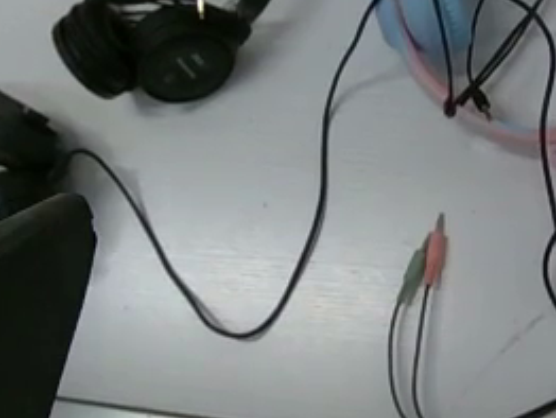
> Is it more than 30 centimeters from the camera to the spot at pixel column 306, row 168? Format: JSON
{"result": true}
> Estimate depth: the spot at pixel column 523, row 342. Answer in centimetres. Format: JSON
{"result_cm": 48.5}
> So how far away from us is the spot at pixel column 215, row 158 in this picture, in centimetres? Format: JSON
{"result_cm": 57.9}
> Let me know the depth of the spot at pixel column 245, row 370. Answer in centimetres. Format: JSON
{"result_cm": 53.9}
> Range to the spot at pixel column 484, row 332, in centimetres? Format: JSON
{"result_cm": 49.4}
